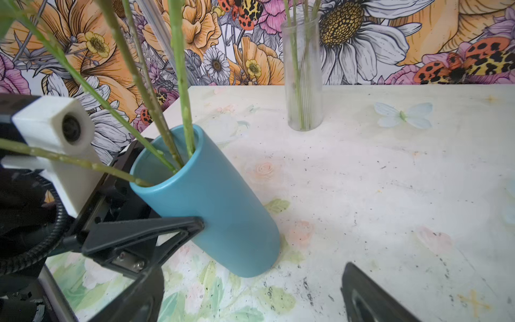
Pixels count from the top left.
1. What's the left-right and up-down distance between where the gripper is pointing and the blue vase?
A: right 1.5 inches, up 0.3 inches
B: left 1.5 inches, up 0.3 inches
B
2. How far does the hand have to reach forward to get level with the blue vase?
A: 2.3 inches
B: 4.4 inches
A
